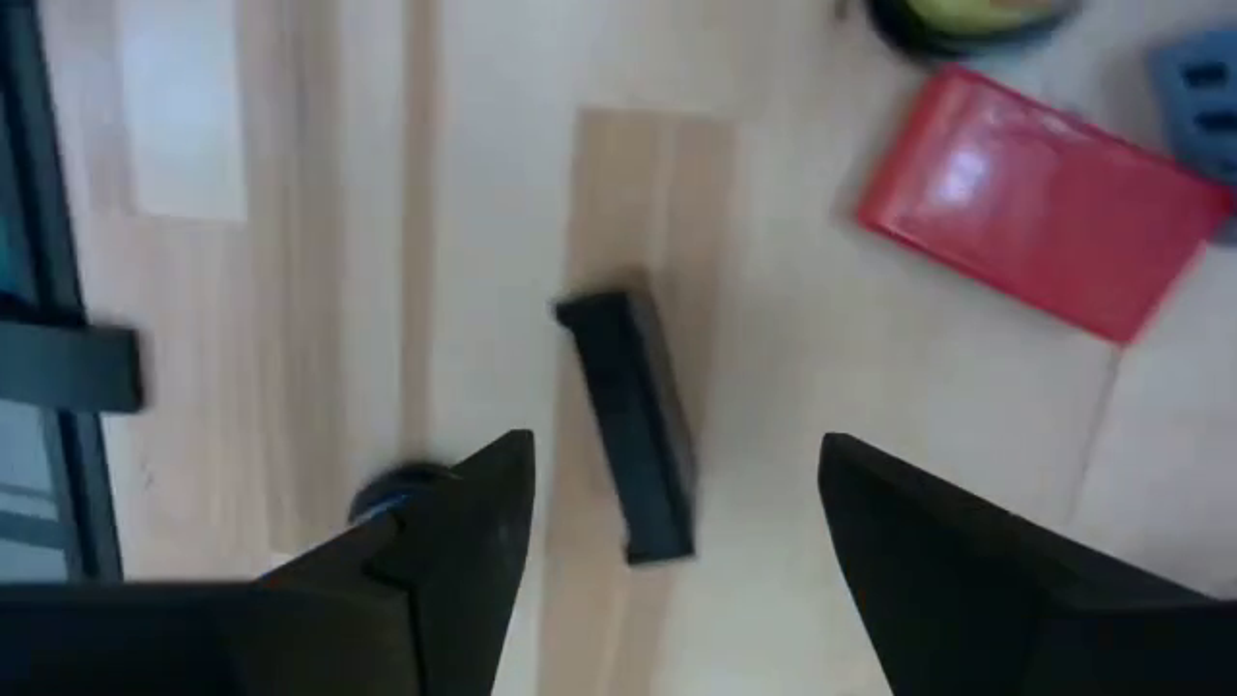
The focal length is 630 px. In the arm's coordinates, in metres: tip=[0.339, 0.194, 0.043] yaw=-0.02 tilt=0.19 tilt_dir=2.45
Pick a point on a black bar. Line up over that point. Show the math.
Black bar: at (632, 451)
Where the gripper would land: (689, 394)
Offset right in the picture ≈ -0.010 m
Offset up in the picture ≈ -0.007 m
Picture right, in the arm's axes = (cos(yaw), sin(yaw)) = (cos(-0.02), sin(-0.02)) = (1.000, -0.020)
Picture up, in the arm's axes = (-sin(yaw), cos(yaw)) = (0.020, 1.000)
Move = offset right × picture right + offset up × picture up = -0.010 × (1.000, -0.020) + (-0.007) × (0.020, 1.000) = (-0.010, -0.007) m
Goal = tip + move = (0.339, 0.194) + (-0.010, -0.007) = (0.329, 0.187) m
Distance to move = √((-0.010)² + (-0.007)²) = 0.012 m
Lined up to begin with (within 0.02 m)? 0.012 < 0.02, so yes
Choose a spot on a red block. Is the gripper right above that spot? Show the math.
Red block: at (1046, 203)
Where the gripper would land: (689, 394)
Offset right in the picture ≈ 0.069 m
Offset up in the picture ≈ 0.043 m
Picture right, in the arm's axes = (cos(yaw), sin(yaw)) = (cos(-0.02), sin(-0.02)) = (1.000, -0.020)
Picture up, in the arm's axes = (-sin(yaw), cos(yaw)) = (0.020, 1.000)
Move = offset right × picture right + offset up × picture up = 0.069 × (1.000, -0.020) + 0.043 × (0.020, 1.000) = (0.070, 0.042) m
Goal = tip + move = (0.339, 0.194) + (0.070, 0.042) = (0.409, 0.236) m
Distance to move = √(0.070² + 0.042²) = 0.082 m
Lined up (within 0.02 m)? 0.082 ≥ 0.02, so no
